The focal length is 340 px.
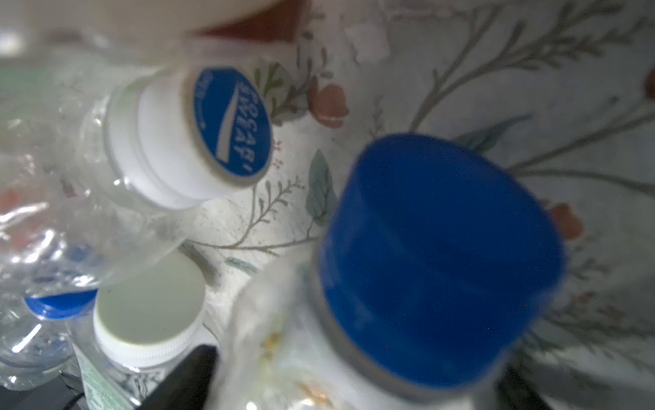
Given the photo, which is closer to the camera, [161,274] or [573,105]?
[573,105]

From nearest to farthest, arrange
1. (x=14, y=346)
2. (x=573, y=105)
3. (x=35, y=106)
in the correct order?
(x=573, y=105), (x=35, y=106), (x=14, y=346)

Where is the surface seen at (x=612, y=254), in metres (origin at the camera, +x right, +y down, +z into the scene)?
(0.057, 0.009, 0.066)

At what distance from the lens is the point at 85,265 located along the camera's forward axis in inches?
3.59

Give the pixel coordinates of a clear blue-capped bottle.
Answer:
(437,262)

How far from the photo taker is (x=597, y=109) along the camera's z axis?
56 millimetres

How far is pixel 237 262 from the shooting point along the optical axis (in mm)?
146

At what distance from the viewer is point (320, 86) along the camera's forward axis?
8.4cm

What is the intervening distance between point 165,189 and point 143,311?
8.5 cm

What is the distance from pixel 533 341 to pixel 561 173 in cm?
4.4

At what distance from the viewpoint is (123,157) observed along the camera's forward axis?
0.069 metres

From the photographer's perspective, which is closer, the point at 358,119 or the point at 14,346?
the point at 358,119

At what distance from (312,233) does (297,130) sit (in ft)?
0.108

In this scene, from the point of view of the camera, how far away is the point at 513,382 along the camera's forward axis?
0.260 ft

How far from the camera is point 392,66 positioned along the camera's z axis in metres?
0.071

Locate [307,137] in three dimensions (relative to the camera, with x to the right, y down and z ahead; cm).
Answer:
(-0.5, -1.8, 9.4)

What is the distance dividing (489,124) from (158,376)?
15.9 cm

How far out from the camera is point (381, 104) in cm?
7.7
